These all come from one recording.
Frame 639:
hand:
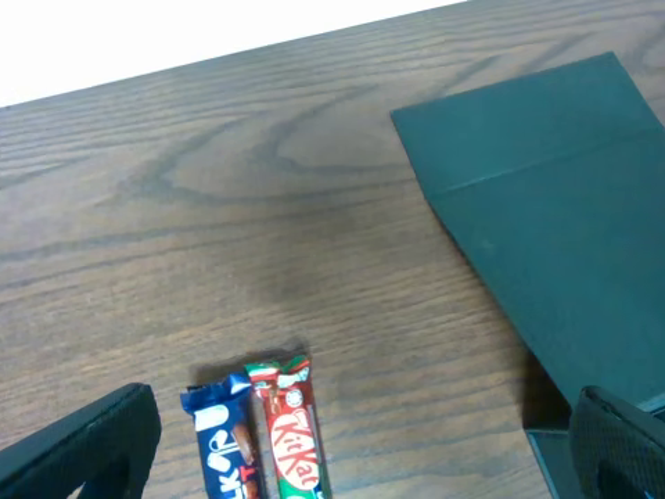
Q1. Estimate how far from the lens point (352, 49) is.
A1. around 372 millimeters

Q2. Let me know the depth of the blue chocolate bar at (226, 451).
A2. around 250 millimeters

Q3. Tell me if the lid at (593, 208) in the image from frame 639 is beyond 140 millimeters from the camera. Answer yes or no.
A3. yes

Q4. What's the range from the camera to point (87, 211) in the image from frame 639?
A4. around 329 millimeters

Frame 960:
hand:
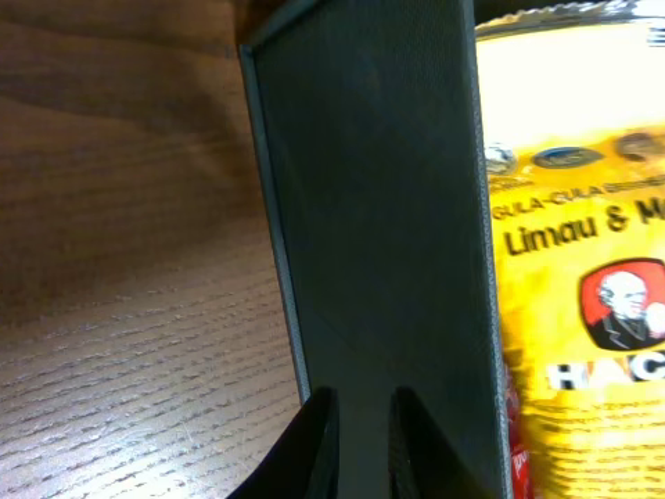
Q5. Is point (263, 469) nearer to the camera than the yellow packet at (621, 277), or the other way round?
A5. point (263, 469)

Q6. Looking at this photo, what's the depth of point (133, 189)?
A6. around 121 millimeters

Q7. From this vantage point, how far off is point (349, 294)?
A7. around 116 millimeters

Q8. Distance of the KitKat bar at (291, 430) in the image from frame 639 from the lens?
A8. around 254 millimeters

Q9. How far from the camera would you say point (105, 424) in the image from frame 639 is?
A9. around 80 millimeters

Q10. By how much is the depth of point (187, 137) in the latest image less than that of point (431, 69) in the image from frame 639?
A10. 235 millimeters

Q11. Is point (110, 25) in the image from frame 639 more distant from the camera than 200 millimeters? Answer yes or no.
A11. yes

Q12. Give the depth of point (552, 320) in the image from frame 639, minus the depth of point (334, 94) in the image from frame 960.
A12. 127 millimeters

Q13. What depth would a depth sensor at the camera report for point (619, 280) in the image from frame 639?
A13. around 242 millimeters

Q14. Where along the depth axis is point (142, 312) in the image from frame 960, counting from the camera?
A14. around 126 millimeters

